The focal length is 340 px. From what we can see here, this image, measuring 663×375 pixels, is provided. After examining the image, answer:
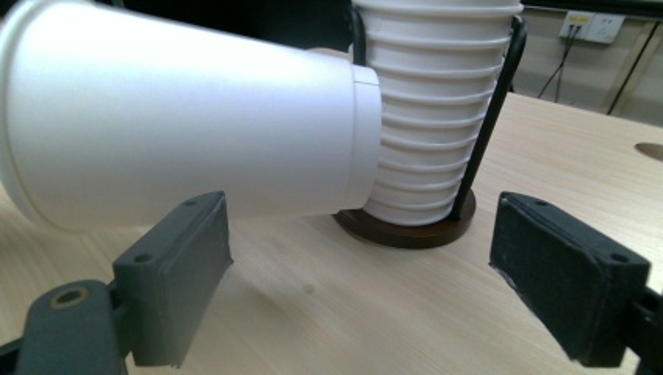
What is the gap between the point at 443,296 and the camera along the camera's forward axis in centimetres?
18.3

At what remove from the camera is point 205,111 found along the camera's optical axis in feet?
0.353

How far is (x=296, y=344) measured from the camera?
6.19 inches

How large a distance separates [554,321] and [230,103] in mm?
106

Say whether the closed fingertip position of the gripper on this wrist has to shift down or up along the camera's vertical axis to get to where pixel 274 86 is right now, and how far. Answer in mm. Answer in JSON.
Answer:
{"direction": "up", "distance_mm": 40}

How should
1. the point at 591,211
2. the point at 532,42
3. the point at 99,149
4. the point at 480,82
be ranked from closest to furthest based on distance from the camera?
the point at 99,149 → the point at 480,82 → the point at 591,211 → the point at 532,42

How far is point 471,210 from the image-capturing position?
231 millimetres

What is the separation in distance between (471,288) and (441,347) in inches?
1.74

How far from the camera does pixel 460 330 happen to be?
0.166m

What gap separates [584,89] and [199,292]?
1.660 metres

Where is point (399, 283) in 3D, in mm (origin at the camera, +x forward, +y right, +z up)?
(190, 38, -54)

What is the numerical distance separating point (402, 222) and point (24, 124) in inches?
7.02

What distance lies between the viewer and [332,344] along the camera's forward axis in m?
0.158

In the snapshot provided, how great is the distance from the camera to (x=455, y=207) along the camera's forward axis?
0.215 m

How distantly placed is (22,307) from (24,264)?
1.33 inches

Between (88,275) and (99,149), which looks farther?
(88,275)

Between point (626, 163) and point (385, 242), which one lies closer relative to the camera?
point (385, 242)

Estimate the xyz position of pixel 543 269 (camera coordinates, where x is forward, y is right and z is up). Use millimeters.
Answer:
(79, 49, -19)

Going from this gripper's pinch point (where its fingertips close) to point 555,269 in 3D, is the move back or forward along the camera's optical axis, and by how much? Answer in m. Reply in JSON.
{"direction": "back", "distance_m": 0.038}

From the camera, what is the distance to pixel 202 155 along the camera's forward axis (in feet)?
0.362

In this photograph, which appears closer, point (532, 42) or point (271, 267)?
point (271, 267)

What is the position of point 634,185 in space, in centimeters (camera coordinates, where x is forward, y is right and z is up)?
(28.8, 25.8, 0.2)

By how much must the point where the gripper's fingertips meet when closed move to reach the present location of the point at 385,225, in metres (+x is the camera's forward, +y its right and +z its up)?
(0.099, 0.025, -0.018)

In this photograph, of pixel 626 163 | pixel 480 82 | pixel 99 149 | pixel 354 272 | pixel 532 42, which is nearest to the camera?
pixel 99 149

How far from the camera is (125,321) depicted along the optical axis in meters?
0.062

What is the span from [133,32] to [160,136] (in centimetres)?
3.5

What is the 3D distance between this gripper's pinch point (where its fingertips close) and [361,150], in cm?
2.2
